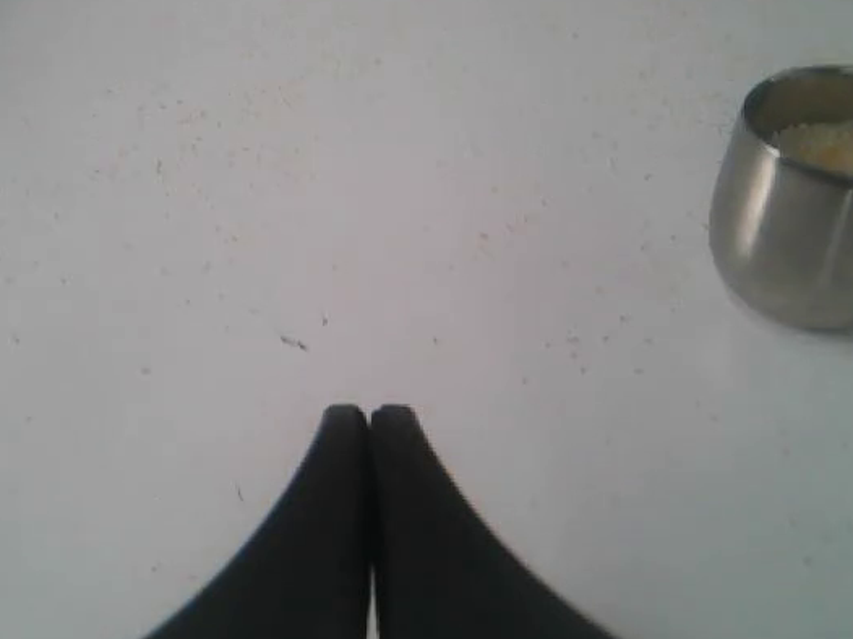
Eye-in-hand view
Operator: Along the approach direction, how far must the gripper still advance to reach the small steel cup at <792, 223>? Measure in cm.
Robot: 15.6 cm
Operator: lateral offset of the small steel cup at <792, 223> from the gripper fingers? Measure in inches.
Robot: 5.7 in to the right
